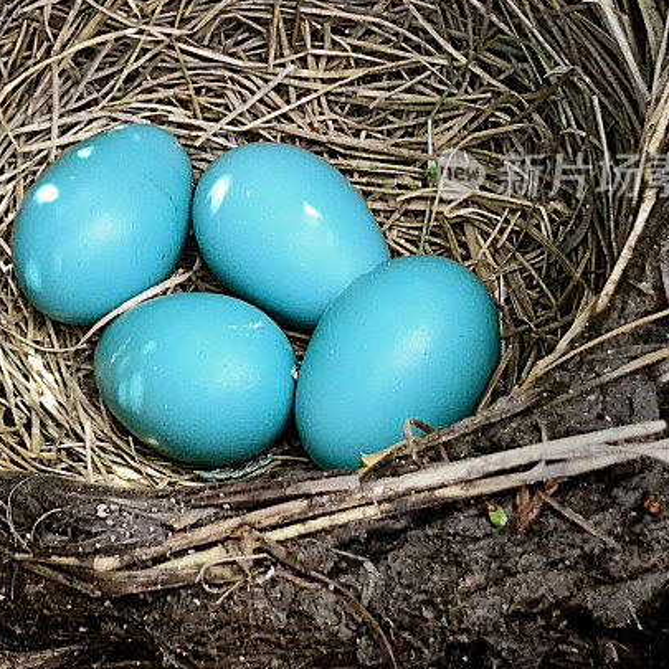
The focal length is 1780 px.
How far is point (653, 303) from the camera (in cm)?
18.9
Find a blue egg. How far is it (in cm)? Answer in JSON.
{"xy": [395, 357], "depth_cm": 20.9}
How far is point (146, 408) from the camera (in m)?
0.219
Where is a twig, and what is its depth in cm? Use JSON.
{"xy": [385, 489], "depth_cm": 18.2}
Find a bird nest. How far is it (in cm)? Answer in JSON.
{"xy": [220, 47], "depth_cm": 25.4}
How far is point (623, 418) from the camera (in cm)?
18.1
